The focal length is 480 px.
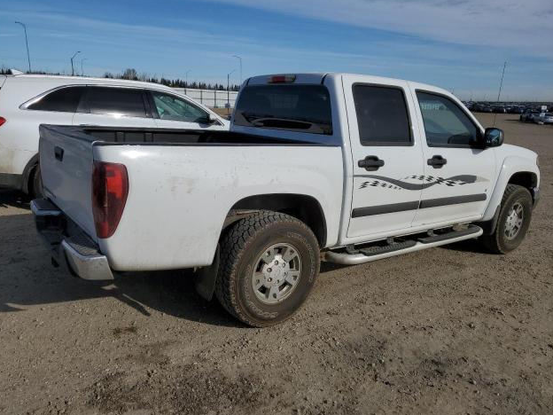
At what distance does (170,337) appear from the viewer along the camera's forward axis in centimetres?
348

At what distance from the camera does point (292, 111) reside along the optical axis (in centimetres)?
444

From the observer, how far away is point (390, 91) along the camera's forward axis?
14.3 ft

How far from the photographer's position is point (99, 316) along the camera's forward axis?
3.76 metres

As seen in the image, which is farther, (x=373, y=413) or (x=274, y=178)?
(x=274, y=178)

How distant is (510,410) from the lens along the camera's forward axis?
2824 millimetres

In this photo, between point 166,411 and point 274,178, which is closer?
point 166,411

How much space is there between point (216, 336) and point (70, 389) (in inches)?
40.9

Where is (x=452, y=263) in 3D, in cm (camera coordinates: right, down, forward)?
(196, 63, 535)

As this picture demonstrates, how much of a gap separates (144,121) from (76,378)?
5.16 meters

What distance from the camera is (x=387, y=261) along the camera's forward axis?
5.30m

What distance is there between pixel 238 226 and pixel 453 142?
2605 mm

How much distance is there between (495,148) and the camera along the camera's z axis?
5234 millimetres

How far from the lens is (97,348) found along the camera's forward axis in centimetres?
329

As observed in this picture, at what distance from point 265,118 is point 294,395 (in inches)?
109

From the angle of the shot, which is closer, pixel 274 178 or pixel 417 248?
pixel 274 178

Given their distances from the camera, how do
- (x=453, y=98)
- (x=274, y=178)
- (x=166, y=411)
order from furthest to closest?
(x=453, y=98), (x=274, y=178), (x=166, y=411)

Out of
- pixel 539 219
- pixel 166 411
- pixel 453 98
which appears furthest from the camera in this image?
pixel 539 219

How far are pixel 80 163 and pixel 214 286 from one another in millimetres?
1236

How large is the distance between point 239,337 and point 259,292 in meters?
0.35

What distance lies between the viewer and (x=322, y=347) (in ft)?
11.2

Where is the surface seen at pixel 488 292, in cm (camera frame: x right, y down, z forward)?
(203, 81, 459)

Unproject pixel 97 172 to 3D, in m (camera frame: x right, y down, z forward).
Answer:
(-1.06, -0.21, 2.85)
